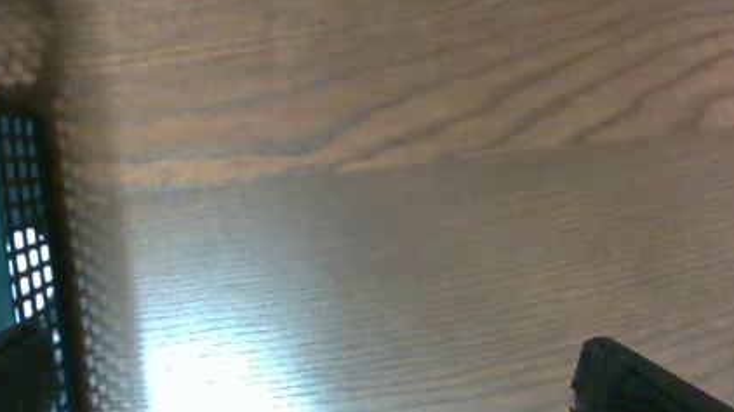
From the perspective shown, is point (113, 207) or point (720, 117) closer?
point (113, 207)

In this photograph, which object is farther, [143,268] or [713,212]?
[713,212]

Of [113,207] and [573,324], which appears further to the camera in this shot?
[573,324]

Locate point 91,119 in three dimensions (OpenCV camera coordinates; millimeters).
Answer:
(-170, -53, 330)

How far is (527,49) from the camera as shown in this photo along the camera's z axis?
348mm

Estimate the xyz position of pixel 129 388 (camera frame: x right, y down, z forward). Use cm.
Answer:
(-15.0, 11.5, 34.9)

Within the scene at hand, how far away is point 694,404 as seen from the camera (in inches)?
2.99

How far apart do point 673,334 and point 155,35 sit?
1.212 ft

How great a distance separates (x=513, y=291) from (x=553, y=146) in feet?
0.302

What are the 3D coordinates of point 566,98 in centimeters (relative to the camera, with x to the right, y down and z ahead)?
(12.0, -6.6, 35.3)

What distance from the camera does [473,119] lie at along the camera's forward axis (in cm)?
35.0

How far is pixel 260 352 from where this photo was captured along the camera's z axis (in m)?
0.353

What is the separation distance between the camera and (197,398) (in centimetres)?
35.3

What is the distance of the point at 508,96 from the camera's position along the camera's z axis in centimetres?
35.0

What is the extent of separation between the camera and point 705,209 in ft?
1.205

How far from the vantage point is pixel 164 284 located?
1.129 ft

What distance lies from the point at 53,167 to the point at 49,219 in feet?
0.109

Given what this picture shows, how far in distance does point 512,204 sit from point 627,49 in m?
0.117

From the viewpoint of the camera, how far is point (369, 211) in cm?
35.0

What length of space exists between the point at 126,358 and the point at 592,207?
0.997 feet
